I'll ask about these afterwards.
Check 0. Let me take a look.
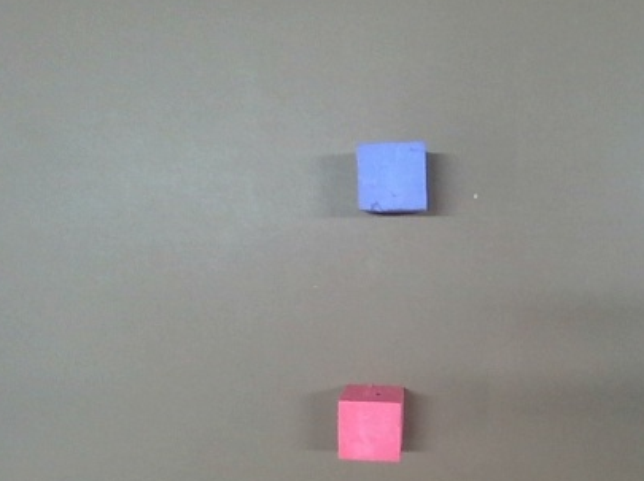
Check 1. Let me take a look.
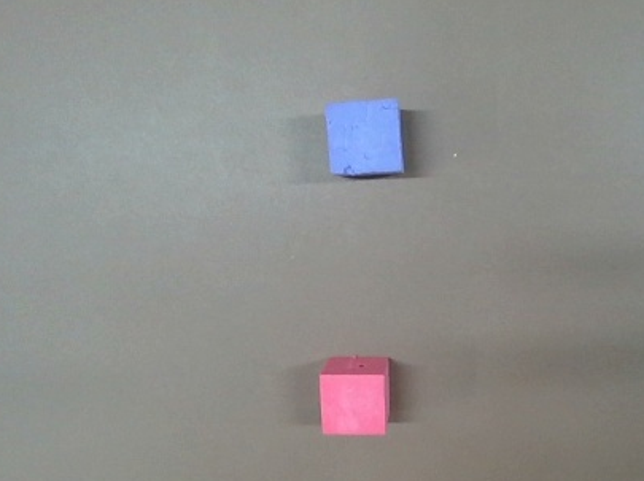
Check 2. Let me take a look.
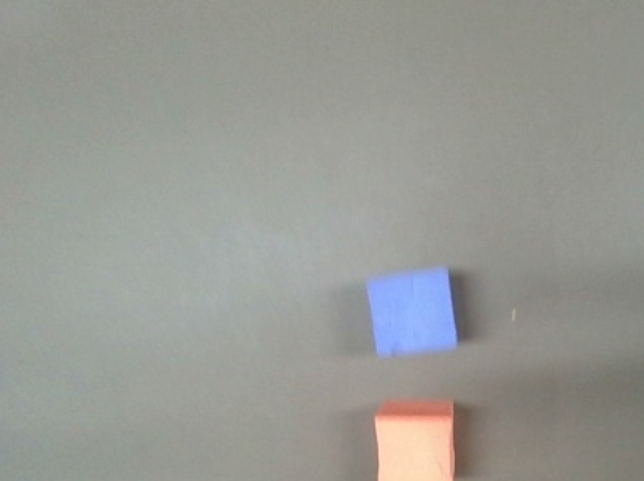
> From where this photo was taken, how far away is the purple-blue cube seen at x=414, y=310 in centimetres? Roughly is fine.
46 centimeters.
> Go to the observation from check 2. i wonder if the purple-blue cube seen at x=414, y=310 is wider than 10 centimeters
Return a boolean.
False
